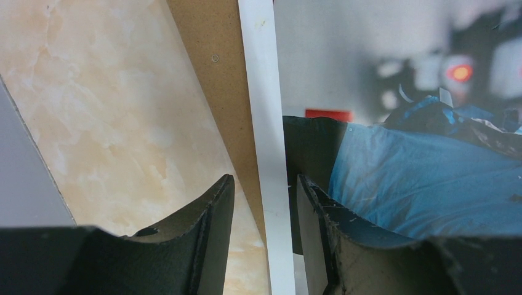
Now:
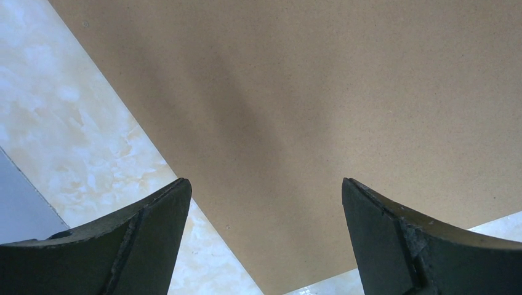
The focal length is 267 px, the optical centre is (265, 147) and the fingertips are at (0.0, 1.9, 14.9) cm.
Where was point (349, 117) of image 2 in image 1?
out of view
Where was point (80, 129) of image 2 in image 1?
[161, 181]
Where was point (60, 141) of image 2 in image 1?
[130, 189]
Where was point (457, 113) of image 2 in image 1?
out of view
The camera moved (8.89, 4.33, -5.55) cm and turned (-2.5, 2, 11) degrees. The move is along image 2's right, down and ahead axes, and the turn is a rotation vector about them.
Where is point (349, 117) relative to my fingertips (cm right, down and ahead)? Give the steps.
Match in image 1: out of view, so can't triangulate
Depth by eye ≈ 20.9 cm
Right of the camera = (x - centre x) · depth / focal length = (349 - 265) · 20.9 / 267 = 6.6 cm
Down from the camera = (y - centre y) · depth / focal length = (117 - 147) · 20.9 / 267 = -2.3 cm
Offset = (right, down, depth) - fingertips = (6.6, -2.3, 20.9) - (0.0, 1.9, 14.9) = (6.6, -4.2, 6.0) cm
Between the fingers? no
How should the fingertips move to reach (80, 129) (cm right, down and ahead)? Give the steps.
Match in image 1: (161, 181)
Lens distortion: small
With the camera's turn undone = (161, 181) rotated by (2.5, -2, -11) degrees = (158, 190)
Disparity in x = 158 - 80 = 78 px
Pixels from centre = 158 - 265 = -107 px
Depth = (focal length · move right - pixels from centre · move ahead) / disparity = (267 · 8.89 - (-107) · (-5.55)) / 78 = (2373.63 - 593.85) / 78 = 1779.78 / 78 = 22.8 cm
Right of the camera ≈ -16.0 cm
Down from the camera ≈ -1.6 cm
Offset = (right, down, depth) - fingertips = (-16.0, -1.6, 22.8) - (0.0, 1.9, 14.9) = (-16.0, -3.5, 7.9) cm
Between the fingers? no
